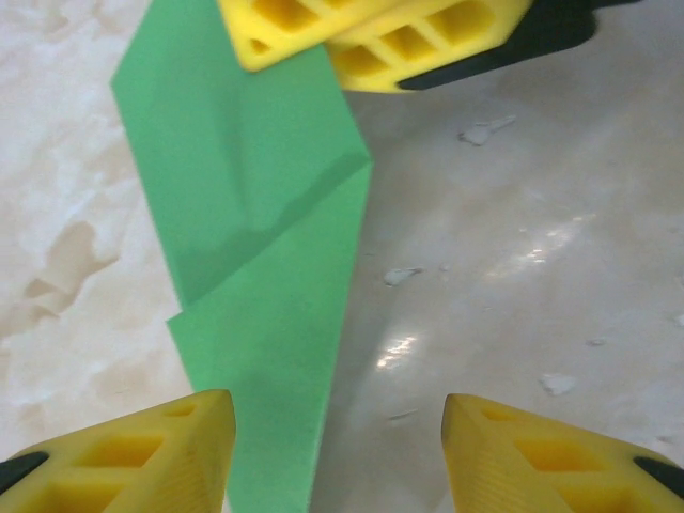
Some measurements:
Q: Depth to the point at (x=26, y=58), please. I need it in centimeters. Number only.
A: 18.5
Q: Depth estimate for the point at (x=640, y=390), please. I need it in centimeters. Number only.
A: 11.3
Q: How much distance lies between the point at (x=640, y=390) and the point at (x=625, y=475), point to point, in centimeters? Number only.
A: 6.7
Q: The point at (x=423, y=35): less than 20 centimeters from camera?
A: Yes.
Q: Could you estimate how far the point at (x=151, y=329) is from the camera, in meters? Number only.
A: 0.152
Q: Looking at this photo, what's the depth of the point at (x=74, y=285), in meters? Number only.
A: 0.163
